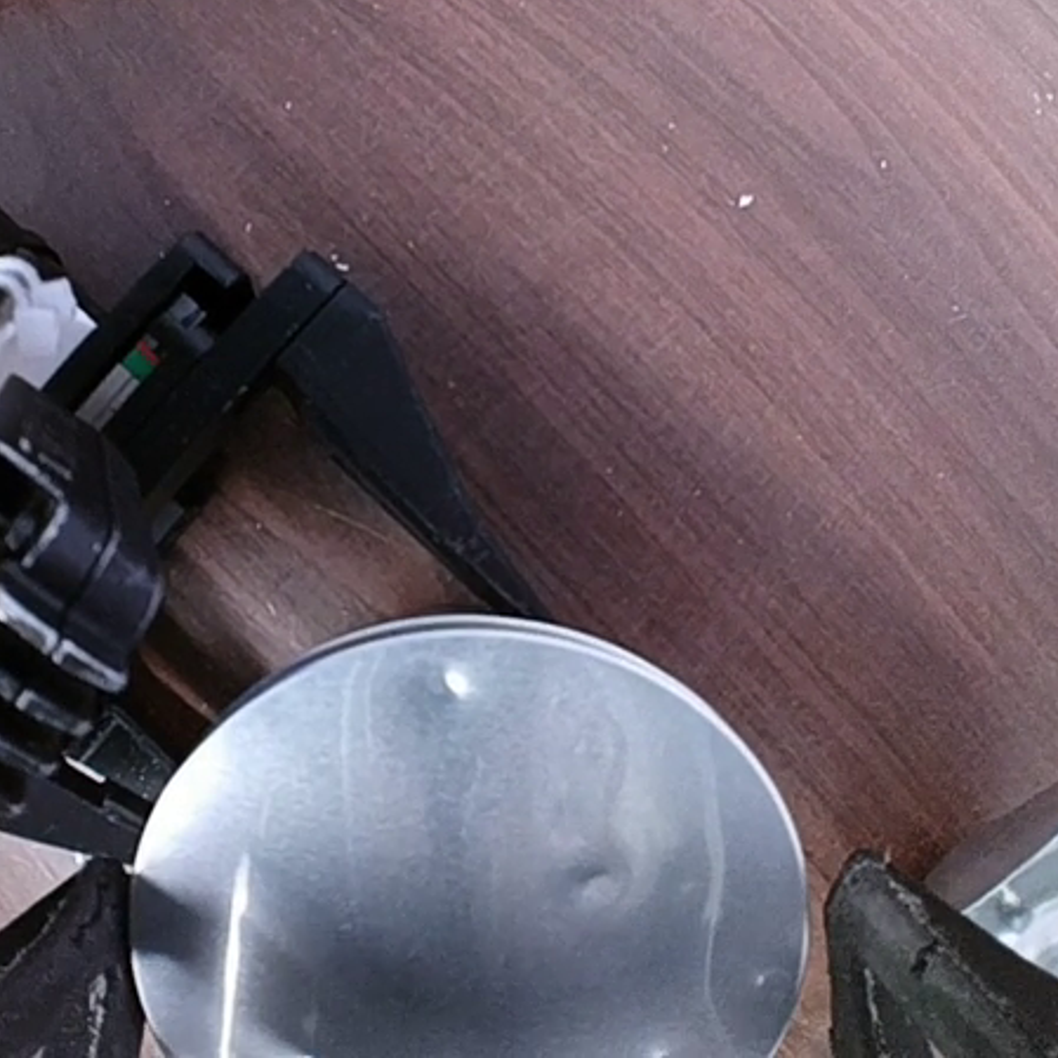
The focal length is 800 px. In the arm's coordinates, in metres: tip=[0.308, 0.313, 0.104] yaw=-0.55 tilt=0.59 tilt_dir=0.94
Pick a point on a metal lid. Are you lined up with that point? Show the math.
Metal lid: at (470, 835)
Spot straight below the gripper: (486, 915)
Error right in the picture ~ -0.002 m
Error up in the picture ~ 0.013 m
Picture right, in the arm's axes = (cos(yaw), sin(yaw)) = (cos(-0.55), sin(-0.55)) = (0.853, -0.523)
Picture up, in the arm's axes = (-sin(yaw), cos(yaw)) = (0.523, 0.853)
Move = error right * picture right + error up * picture up = -0.002 * (0.853, -0.523) + 0.013 * (0.523, 0.853) = (0.005, 0.012) m
New position = tip + move = (0.308, 0.313) + (0.005, 0.012) = (0.313, 0.325) m
Distance to move = sqrt(0.005**2 + 0.012**2) = 0.013 m
Lined up (within 0.02 m)? 0.013 < 0.02, so yes
